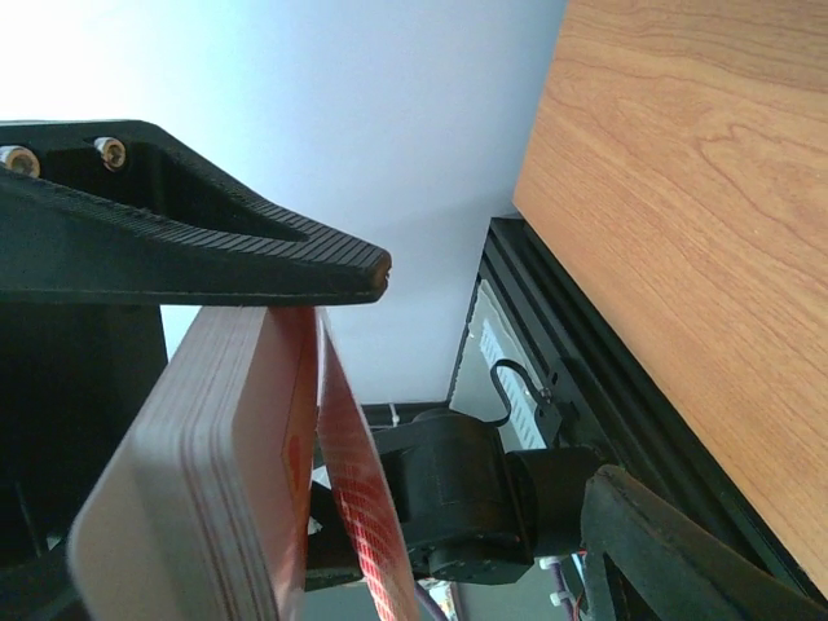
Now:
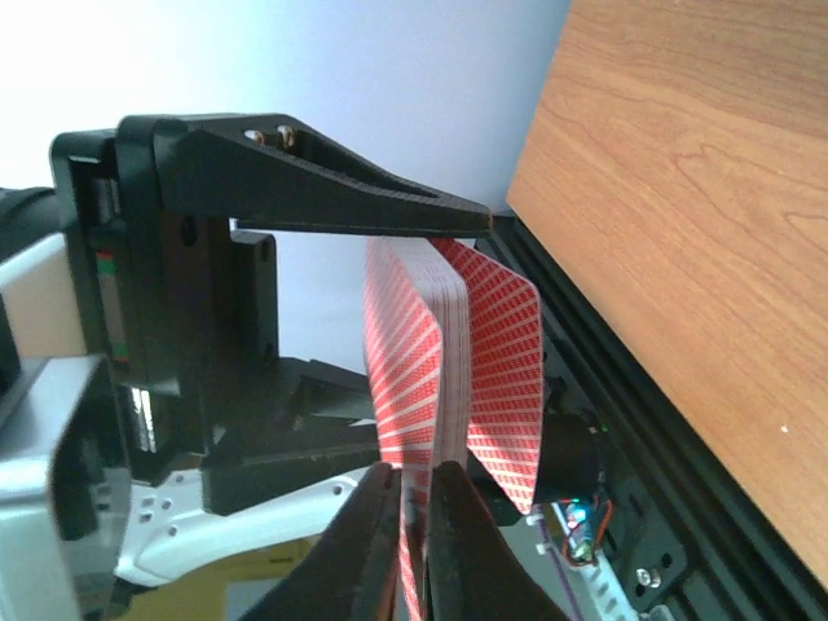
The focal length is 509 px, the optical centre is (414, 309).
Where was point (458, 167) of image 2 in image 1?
[460, 167]
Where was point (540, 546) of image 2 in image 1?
[554, 596]
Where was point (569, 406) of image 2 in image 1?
[582, 438]
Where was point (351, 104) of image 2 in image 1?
[338, 103]
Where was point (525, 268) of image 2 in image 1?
[537, 278]
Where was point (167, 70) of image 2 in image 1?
[138, 76]
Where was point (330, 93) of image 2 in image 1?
[314, 92]
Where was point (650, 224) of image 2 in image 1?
[669, 224]
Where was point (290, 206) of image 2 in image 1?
moved
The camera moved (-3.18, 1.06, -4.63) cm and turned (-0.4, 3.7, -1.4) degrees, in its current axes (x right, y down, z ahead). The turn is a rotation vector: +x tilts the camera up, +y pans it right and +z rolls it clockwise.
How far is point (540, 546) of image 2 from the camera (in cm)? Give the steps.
Same point in image 1: (554, 596)
Lens distortion: small
Without the rotation = (554, 596) rotated by (0.4, -3.7, 1.4) degrees = (512, 590)
Disparity in y = 590 - 546 = 44 px
Pixels from centre = 590 - 309 = 281 px
Depth = (focal length × move down - pixels from centre × move ahead) / disparity = (509 × 1.06 - 281 × (-4.63)) / 44 = (539.54 - (-1301.03)) / 44 = 1840.57 / 44 = 41.8 cm
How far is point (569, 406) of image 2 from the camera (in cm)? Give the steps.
Same point in image 1: (582, 438)
Lens distortion: small
Without the rotation = (582, 438) rotated by (0.4, -3.7, 1.4) degrees = (543, 435)
Disparity in y = 435 - 406 = 29 px
Pixels from centre = 435 - 309 = 126 px
Depth = (focal length × move down - pixels from centre × move ahead) / disparity = (509 × 1.06 - 126 × (-4.63)) / 29 = (539.54 - (-583.38)) / 29 = 1122.92 / 29 = 38.7 cm
